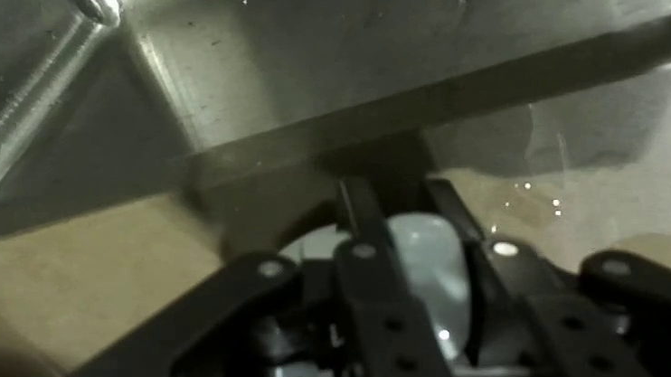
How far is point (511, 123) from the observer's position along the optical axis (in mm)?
180

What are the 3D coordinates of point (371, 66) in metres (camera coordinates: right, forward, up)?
(0.012, 0.230, 0.043)

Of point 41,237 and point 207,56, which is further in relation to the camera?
point 207,56

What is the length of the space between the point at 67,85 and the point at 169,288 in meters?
0.135

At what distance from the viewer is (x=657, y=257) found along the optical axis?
0.205 meters

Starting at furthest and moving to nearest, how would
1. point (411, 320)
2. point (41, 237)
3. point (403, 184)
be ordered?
point (41, 237) > point (403, 184) > point (411, 320)

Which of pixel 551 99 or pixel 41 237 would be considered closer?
pixel 551 99

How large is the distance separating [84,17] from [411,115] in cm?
24.2

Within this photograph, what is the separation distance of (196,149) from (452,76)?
0.313 ft

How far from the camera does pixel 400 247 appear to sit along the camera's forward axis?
141 millimetres

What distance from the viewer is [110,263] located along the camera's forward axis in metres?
0.242

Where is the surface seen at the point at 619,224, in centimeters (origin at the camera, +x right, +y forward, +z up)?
(8.1, 19.9, -1.0)

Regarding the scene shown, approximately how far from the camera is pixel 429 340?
0.097 m

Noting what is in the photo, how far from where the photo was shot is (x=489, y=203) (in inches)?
7.88

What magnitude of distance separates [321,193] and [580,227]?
76 mm

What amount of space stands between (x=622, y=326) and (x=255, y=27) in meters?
0.218

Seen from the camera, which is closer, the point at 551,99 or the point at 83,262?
the point at 551,99

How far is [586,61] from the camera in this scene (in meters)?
0.174

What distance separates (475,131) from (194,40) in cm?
17.7

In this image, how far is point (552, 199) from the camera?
0.642 ft

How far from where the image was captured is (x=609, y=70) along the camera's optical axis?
0.555ft

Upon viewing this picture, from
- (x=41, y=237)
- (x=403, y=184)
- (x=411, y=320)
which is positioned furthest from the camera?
(x=41, y=237)

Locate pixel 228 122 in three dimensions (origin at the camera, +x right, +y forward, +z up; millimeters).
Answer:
(-40, 245, 25)
